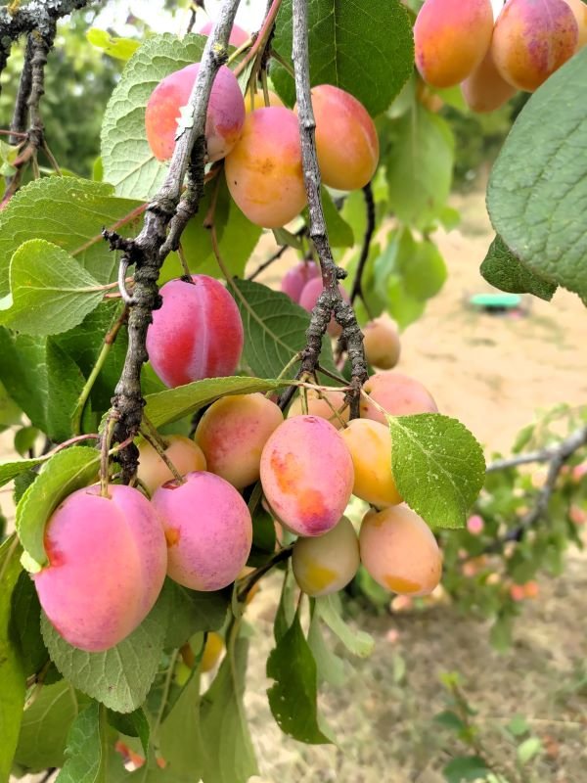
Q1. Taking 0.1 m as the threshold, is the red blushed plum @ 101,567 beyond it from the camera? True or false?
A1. true

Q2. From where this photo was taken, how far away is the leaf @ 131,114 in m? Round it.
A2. The camera is 0.41 m from the leaf @ 131,114.

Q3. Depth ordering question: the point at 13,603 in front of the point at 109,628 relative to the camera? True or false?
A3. false

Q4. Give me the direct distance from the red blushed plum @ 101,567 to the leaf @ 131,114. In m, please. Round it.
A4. 0.19 m

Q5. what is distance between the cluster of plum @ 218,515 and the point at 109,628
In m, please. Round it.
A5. They're about 0.04 m apart.

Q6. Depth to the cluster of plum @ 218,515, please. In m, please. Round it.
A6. About 0.31 m.

